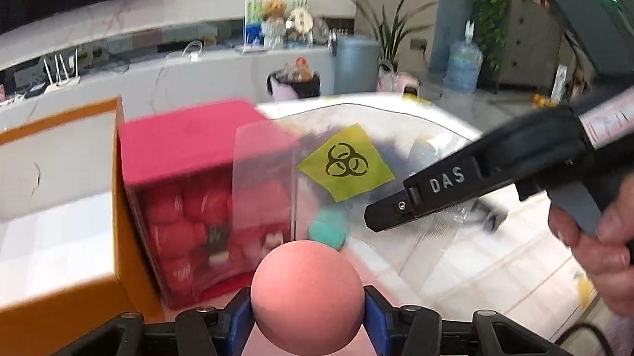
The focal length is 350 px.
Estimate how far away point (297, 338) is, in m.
0.12
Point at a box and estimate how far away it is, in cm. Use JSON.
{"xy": [43, 259], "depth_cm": 26.9}
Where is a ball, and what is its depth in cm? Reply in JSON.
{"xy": [308, 296], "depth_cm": 12.2}
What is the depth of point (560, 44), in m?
2.62
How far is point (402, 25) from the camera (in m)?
1.96
